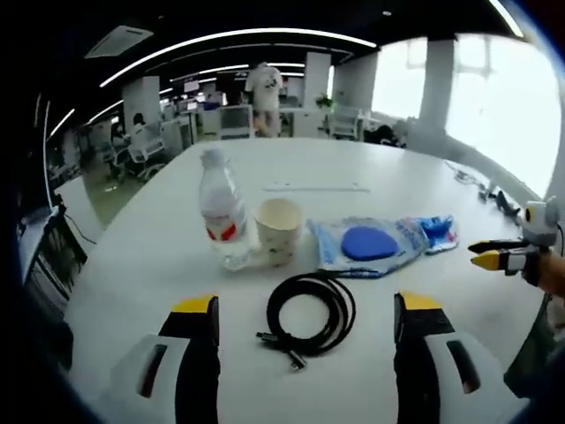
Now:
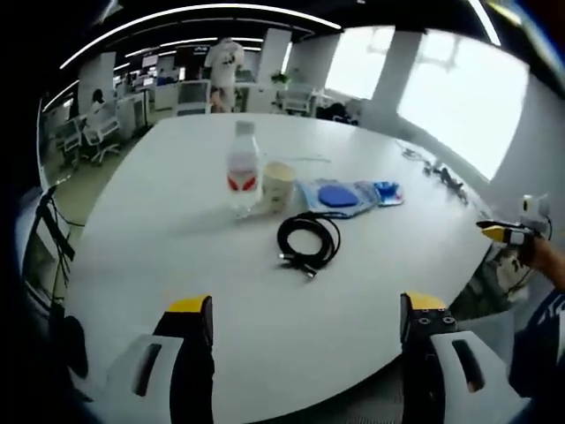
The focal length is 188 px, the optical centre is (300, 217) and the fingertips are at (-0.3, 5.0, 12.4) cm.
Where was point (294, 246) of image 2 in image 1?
[285, 323]
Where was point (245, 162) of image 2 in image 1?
[219, 204]
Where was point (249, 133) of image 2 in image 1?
[220, 167]
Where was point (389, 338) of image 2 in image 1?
out of view
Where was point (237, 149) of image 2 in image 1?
[209, 188]
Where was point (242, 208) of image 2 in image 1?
[231, 259]
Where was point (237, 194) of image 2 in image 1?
[217, 244]
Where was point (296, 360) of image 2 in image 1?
out of view
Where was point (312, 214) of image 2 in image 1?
[325, 272]
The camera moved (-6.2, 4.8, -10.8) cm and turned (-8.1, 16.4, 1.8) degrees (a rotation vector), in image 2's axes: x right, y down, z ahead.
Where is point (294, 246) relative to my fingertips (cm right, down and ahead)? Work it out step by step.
Match in image 1: (285, 323)
Lens distortion: large, but it has little effect on this depth
With the camera's turn undone = (285, 323) rotated by (8.1, -16.4, -1.8) degrees = (234, 297)
Parallax in x = 234 − 294 = -60 px
Pixels from centre = 234 − 300 = -66 px
Depth = (focal length × move right − pixels from centre × move ahead) / parallax = (188 × (-6.2) − (-66) × (-10.8)) / (-60) = (-1165.6 − 712.8) / (-60) = -1878.4 / (-60) = 31.3 cm
Right of the camera = (x − centre x) × depth / focal length = (294 − 300) × 31.3 / 188 = -1.0 cm
Down from the camera = (y − centre y) × depth / focal length = (246 − 217) × 31.3 / 188 = 4.8 cm
From the fingertips = (right, down, depth) − fingertips = (-1.0, 4.8, 31.3) − (-0.3, 5.0, 12.4) = (-0.7, -0.2, 18.9) cm
Would the fingertips close on that exact spot? no
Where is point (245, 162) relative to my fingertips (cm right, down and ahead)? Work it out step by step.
Match in image 1: (219, 204)
Lens distortion: small
With the camera's turn undone = (219, 204) rotated by (8.1, -16.4, -1.8) degrees = (140, 175)
Parallax in x = 140 − 245 = -105 px
Pixels from centre = 140 − 300 = -160 px
Depth = (focal length × move right − pixels from centre × move ahead) / parallax = (188 × (-6.2) − (-160) × (-10.8)) / (-105) = (-1165.6 − 1728) / (-105) = -2893.6 / (-105) = 27.6 cm
Right of the camera ≈ -8.5 cm
Down from the camera ≈ -8.7 cm
From the fingertips = (right, down, depth) − fingertips = (-8.5, -8.7, 27.6) − (-0.3, 5.0, 12.4) = (-8.2, -13.7, 15.2) cm
Would the fingertips close on that exact spot? no
